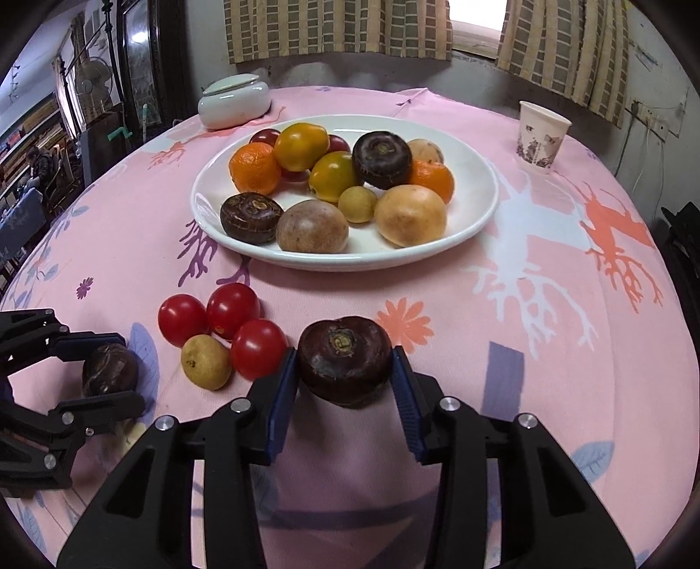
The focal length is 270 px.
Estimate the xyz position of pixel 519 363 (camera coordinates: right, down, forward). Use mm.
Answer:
(93, 41, 119)

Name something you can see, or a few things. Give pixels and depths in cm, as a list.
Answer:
- tablecloth (547, 350): 12.0 cm
- longan (205, 361): 10.7 cm

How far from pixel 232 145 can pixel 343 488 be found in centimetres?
29.2

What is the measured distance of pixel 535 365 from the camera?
116 mm

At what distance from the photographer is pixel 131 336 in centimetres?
13.7

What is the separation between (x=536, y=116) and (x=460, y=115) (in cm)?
17.0

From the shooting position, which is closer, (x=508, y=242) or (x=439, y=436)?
(x=439, y=436)

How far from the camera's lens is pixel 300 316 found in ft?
0.478

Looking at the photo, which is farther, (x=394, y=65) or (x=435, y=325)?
(x=394, y=65)

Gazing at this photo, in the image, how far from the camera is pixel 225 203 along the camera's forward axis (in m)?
0.160

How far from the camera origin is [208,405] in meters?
0.113

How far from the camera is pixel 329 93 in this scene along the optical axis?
1.474 feet

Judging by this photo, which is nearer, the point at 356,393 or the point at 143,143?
the point at 356,393

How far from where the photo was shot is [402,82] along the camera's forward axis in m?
0.748

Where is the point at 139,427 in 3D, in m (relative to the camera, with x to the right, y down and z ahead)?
(-0.115, 0.079, 0.101)

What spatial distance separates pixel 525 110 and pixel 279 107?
388mm

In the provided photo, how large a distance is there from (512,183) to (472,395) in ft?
0.746

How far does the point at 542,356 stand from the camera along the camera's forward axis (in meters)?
0.118
